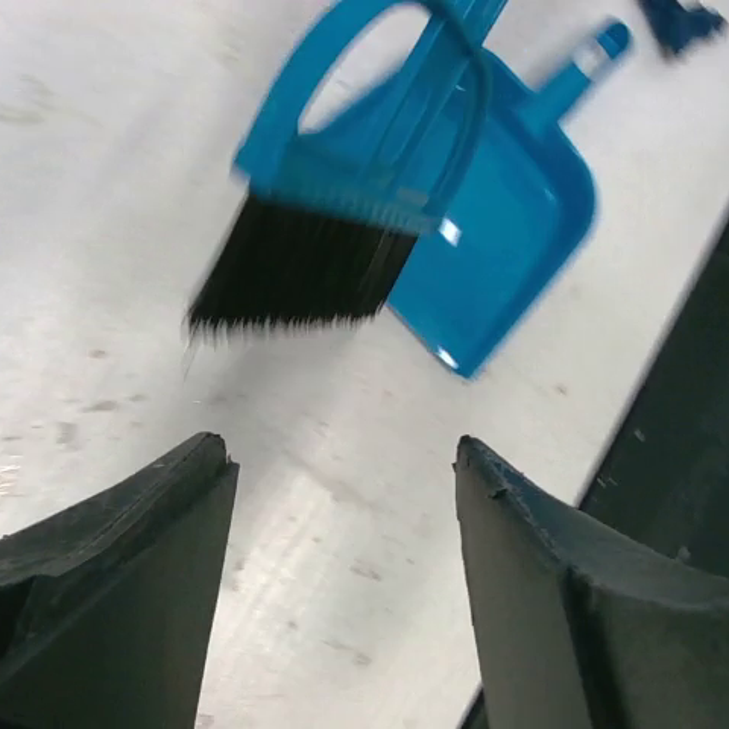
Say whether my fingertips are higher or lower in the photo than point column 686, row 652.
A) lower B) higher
B) higher
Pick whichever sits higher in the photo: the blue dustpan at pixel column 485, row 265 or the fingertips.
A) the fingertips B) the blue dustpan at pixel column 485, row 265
B) the blue dustpan at pixel column 485, row 265
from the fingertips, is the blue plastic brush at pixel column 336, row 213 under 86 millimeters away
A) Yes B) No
A) Yes
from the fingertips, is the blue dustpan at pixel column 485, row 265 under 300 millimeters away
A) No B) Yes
B) Yes
